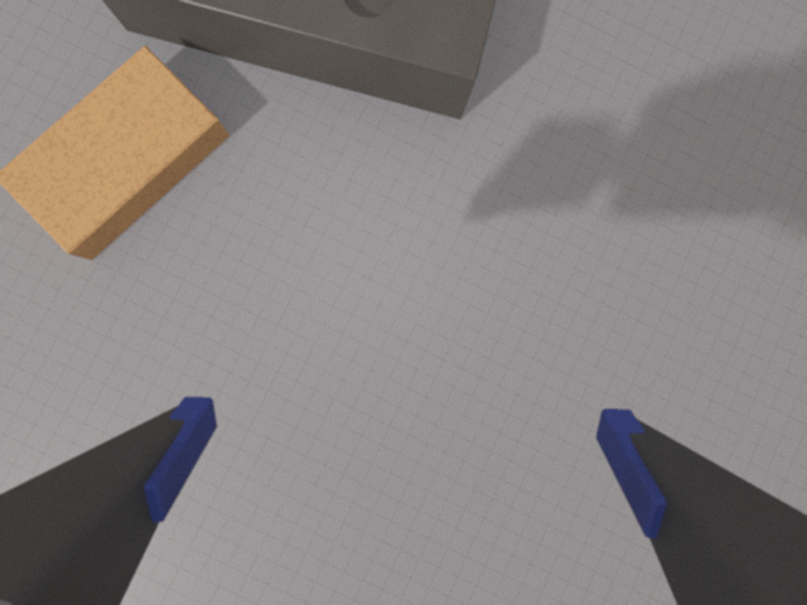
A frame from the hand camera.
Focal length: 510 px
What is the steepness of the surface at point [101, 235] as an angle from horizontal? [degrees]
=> 89
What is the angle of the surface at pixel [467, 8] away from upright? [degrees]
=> 90
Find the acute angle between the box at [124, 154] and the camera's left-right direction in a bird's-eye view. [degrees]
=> 45
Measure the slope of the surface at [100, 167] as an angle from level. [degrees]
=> 0
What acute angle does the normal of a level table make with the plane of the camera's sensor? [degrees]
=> 85
